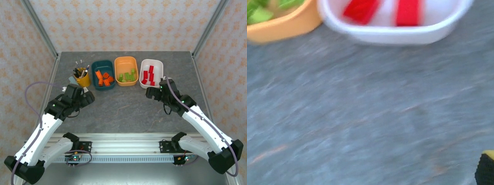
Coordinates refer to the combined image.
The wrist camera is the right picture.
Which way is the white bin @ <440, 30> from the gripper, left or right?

right

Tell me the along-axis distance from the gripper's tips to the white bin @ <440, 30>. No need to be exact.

about 17 cm

